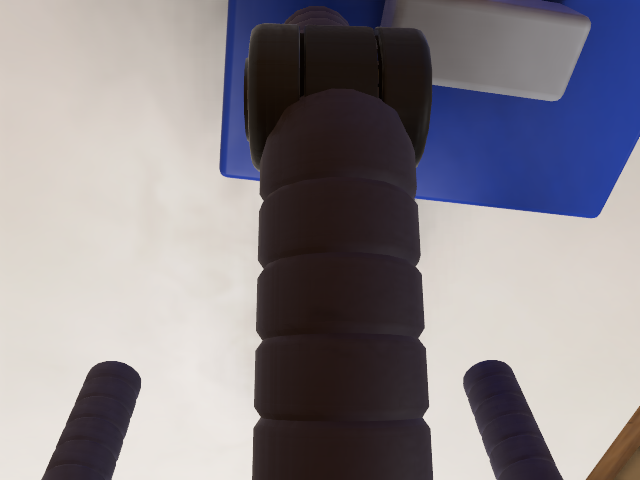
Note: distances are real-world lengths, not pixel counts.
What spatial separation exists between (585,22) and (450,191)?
0.152ft

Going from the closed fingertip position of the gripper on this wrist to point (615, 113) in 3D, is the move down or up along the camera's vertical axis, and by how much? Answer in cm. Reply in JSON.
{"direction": "up", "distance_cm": 4.0}

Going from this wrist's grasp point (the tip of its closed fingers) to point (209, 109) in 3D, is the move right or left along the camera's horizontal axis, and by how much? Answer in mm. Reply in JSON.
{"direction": "left", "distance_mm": 39}

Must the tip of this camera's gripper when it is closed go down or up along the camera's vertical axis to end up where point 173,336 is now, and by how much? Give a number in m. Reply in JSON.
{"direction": "down", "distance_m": 0.036}

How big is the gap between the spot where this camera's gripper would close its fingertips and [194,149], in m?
0.106

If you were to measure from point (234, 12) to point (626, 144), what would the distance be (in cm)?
9.3

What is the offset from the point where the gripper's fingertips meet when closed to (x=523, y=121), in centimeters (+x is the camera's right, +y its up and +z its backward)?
(4.9, 3.9, 1.0)

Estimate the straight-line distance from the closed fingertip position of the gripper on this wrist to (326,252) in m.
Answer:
0.091

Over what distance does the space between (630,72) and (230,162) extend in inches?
3.51

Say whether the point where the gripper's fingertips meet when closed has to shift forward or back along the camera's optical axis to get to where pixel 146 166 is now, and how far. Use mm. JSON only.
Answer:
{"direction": "forward", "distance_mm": 86}

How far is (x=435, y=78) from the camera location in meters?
0.100

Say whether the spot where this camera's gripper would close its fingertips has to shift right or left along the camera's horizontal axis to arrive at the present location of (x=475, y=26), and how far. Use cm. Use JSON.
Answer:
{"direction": "right", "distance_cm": 3.0}

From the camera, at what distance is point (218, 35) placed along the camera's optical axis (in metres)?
0.189

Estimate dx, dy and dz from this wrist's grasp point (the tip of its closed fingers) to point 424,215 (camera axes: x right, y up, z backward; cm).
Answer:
(4.9, 2.3, -10.5)

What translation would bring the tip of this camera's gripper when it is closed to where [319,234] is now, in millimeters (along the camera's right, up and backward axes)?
(3, 13, 90)

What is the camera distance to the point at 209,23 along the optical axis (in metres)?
0.187

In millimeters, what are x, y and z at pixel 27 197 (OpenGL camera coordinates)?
(-120, 17, -221)

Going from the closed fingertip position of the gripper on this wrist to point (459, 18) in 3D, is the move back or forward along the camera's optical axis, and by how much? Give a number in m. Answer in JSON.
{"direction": "back", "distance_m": 0.037}

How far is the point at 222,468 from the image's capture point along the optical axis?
0.333 m

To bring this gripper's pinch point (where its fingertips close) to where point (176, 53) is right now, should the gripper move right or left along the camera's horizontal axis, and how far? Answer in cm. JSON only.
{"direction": "left", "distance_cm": 4.8}
